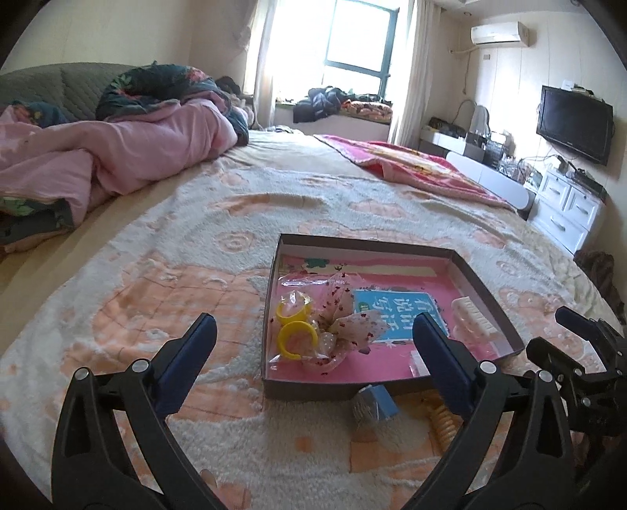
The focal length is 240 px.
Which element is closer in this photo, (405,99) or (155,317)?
(155,317)

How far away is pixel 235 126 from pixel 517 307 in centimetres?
121.1

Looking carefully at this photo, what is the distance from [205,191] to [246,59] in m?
2.46

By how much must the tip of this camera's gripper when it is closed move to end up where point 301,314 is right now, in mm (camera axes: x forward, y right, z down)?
(94, -10, 27)

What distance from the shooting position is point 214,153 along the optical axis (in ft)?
2.54

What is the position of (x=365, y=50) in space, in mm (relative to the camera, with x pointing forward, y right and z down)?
(2493, 735, -2830)

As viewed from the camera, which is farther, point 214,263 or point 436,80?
point 436,80

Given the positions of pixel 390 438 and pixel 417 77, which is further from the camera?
pixel 417 77

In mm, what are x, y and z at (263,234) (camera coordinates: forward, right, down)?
(420, -86, -28)

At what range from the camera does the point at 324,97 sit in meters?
2.40

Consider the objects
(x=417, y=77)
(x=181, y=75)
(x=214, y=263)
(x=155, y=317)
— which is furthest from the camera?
(x=417, y=77)

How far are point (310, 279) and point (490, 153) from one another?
2.56 meters

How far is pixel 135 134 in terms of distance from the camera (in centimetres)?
44.1

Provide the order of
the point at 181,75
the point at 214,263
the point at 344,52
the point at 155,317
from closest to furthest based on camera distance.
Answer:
the point at 155,317 < the point at 214,263 < the point at 181,75 < the point at 344,52

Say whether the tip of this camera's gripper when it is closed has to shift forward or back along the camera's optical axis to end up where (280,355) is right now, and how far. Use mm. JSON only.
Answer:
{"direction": "forward", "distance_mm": 73}

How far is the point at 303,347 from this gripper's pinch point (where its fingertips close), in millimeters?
90

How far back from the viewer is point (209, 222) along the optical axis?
425 millimetres

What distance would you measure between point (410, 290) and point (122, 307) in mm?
391

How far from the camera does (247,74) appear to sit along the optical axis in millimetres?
2016

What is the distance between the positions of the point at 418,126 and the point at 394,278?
2945 mm

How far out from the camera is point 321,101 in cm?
238.2

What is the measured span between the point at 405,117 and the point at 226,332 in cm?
296.5

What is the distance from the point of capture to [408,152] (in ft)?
5.16

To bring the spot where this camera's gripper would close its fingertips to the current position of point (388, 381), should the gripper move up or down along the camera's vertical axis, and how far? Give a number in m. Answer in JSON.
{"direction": "down", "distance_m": 0.069}

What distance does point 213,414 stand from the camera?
0.500 feet

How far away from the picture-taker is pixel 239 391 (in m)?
0.18

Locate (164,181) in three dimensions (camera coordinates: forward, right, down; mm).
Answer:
(570, -420, -194)
